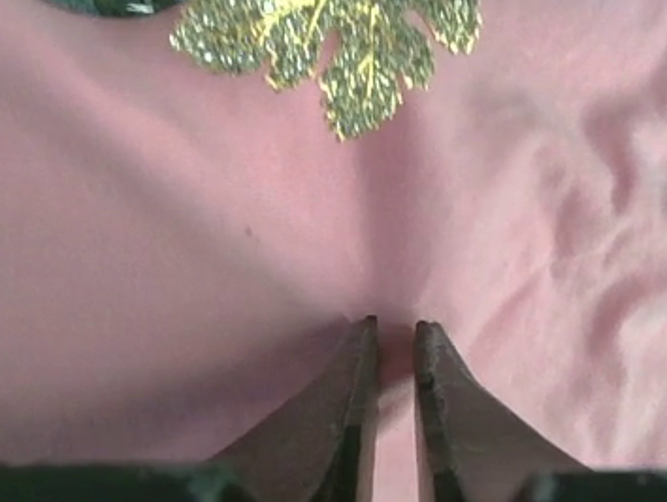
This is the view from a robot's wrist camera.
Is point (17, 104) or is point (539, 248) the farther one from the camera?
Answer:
point (539, 248)
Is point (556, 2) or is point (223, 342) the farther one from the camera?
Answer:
point (556, 2)
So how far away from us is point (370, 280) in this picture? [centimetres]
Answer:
15.2
